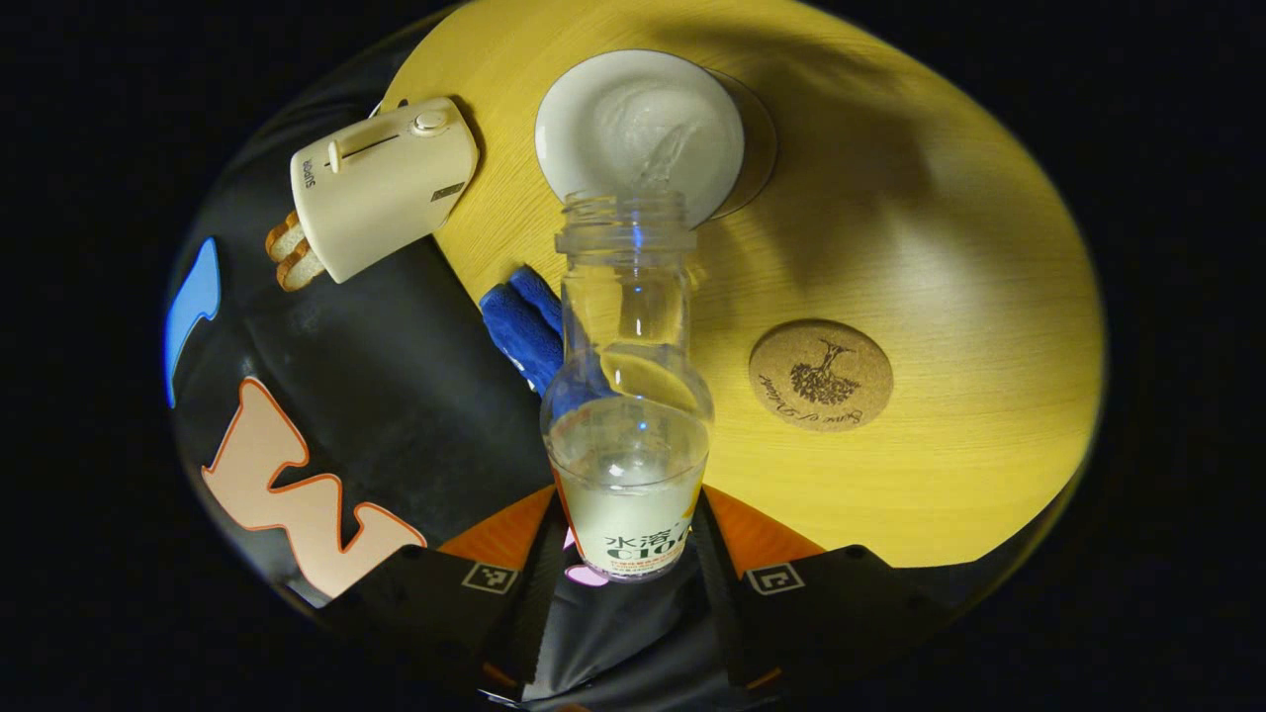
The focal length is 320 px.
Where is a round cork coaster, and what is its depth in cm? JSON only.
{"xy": [819, 369], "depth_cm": 15.8}
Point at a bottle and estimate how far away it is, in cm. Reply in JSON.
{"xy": [626, 403], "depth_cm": 8.8}
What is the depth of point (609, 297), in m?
0.080
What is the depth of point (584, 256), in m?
0.078
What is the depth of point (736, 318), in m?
0.176
